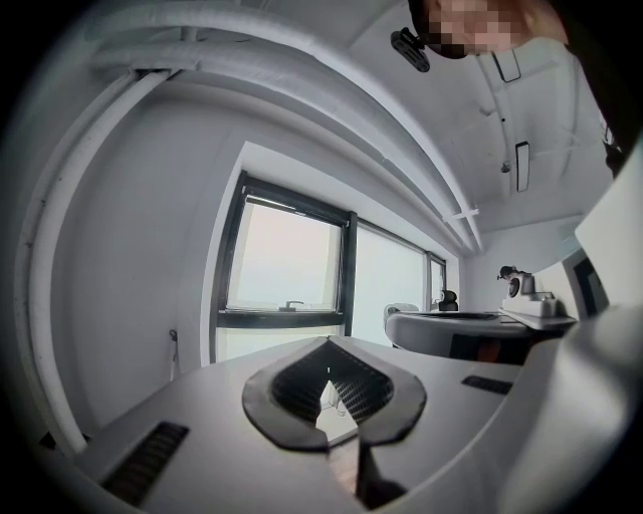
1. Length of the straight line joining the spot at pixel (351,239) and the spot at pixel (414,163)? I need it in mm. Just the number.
742
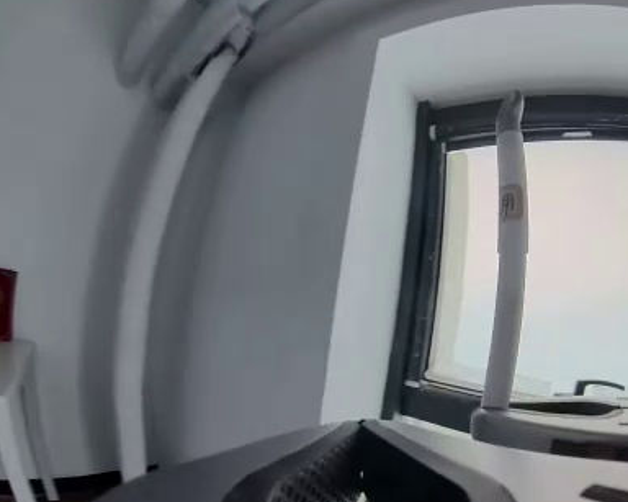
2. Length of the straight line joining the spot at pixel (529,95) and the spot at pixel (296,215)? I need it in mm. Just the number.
748
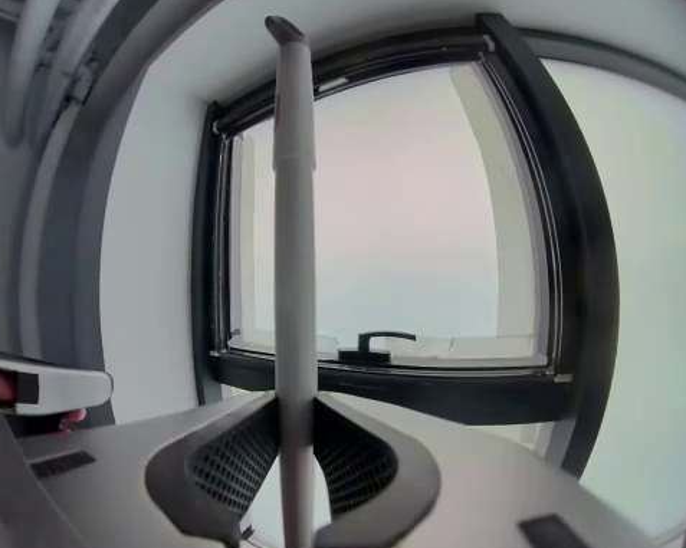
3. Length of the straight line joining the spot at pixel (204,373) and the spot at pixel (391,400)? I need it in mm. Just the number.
499
